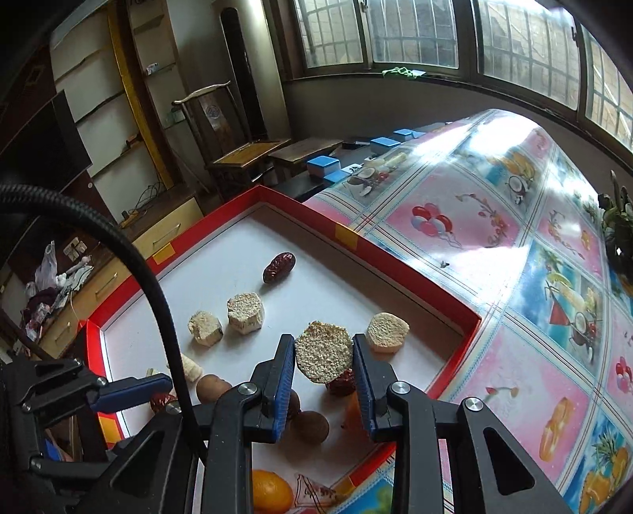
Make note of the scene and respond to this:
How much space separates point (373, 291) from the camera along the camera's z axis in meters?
0.19

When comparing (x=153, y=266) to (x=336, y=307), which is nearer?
(x=336, y=307)

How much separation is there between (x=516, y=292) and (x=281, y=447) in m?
0.23

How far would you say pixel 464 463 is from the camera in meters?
0.05

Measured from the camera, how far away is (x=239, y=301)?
0.17 meters

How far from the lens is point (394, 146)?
0.31 meters

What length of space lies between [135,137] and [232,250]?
70.24 inches

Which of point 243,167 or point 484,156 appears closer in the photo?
point 484,156

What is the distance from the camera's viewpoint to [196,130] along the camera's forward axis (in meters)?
1.16

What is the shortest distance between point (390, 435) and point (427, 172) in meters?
0.28

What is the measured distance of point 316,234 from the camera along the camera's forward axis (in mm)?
230

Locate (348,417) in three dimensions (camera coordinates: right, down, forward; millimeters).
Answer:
(16, 74, 118)

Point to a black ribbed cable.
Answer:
[130, 253]

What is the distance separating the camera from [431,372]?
0.14 metres

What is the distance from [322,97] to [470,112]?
0.99 metres

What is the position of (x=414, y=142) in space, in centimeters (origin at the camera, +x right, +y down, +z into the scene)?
(13.6, -19.6, 28.7)

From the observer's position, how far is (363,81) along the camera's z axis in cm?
105.0

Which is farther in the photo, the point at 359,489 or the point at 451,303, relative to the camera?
the point at 451,303
